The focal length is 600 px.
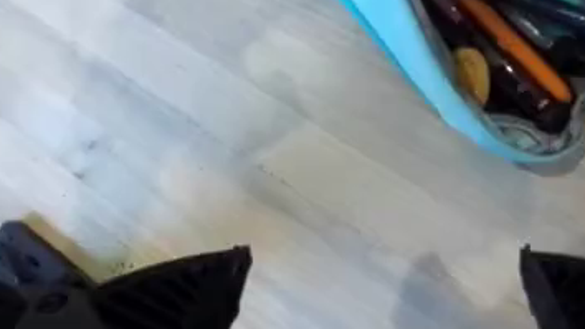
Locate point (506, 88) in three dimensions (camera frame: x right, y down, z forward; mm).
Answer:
(124, -44, 341)

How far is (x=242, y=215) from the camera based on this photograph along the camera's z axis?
1.463 feet

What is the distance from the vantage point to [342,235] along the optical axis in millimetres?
410

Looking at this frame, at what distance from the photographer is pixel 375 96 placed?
16.16 inches

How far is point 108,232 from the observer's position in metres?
0.497

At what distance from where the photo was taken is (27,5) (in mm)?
558

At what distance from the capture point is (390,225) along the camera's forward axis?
0.396 m

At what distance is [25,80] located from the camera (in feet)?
1.804

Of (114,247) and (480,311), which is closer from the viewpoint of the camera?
(480,311)

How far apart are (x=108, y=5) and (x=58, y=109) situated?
0.094 meters

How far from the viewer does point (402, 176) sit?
39.6 centimetres

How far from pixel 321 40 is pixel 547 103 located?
16.9cm

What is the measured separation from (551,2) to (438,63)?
2.89 inches

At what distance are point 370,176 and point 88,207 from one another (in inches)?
9.36

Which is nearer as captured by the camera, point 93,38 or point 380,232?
point 380,232

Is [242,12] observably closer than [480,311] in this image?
No

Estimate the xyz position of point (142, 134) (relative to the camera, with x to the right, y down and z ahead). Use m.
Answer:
(-0.114, -0.022, 0.492)
